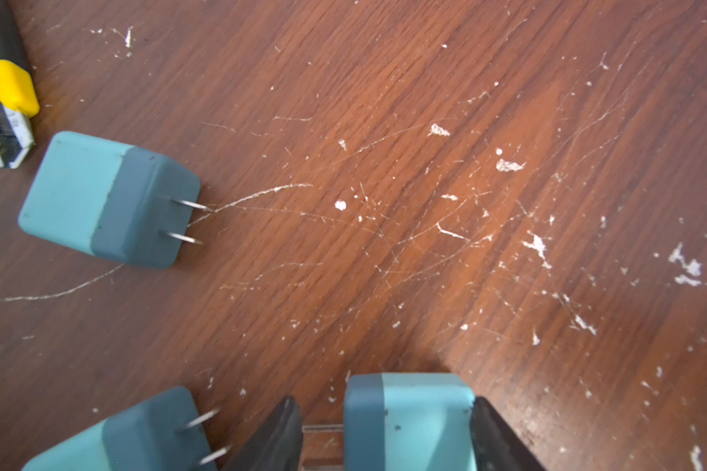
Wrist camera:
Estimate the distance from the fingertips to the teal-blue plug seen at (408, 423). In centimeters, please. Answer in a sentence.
The distance from the fingertips to the teal-blue plug seen at (408, 423) is 1.0 centimeters.
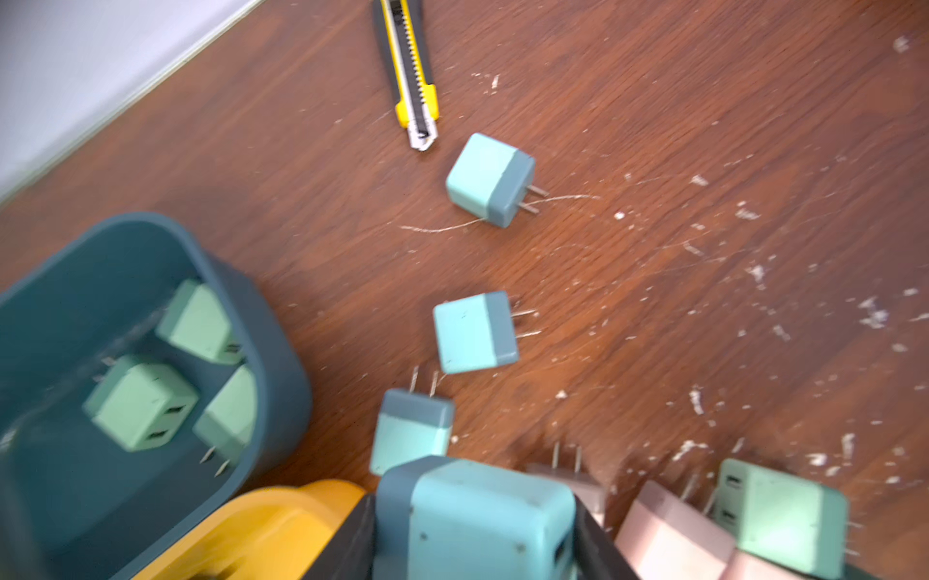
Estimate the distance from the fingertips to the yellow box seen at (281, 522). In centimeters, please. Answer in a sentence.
The distance from the fingertips to the yellow box seen at (281, 522) is 17.3 centimeters.
